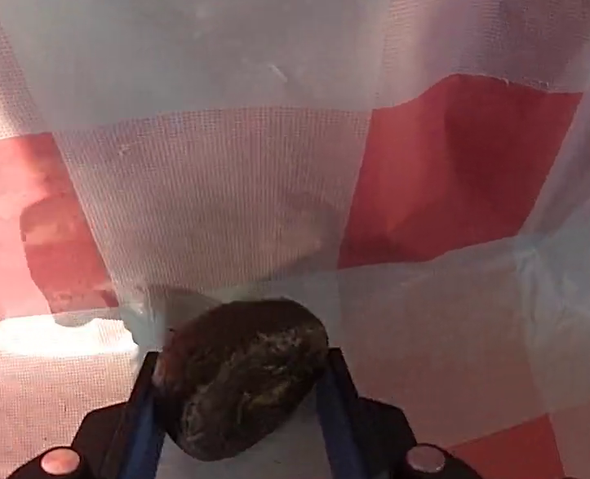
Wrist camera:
<question>Guess how far the point at [490, 329] is from the lens. In centimetres, please. No need to be exact. Digits only.</question>
<answer>15</answer>
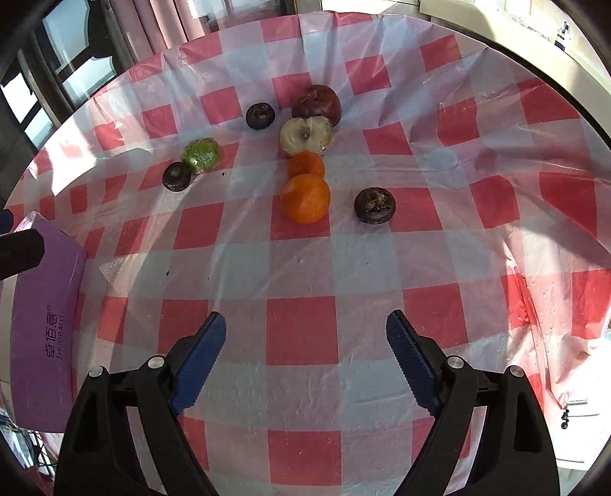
<question>Guess how far the point at [282, 418] is from the lens. In centimetres, please. No need to be exact. Digits only.</question>
<answer>15</answer>
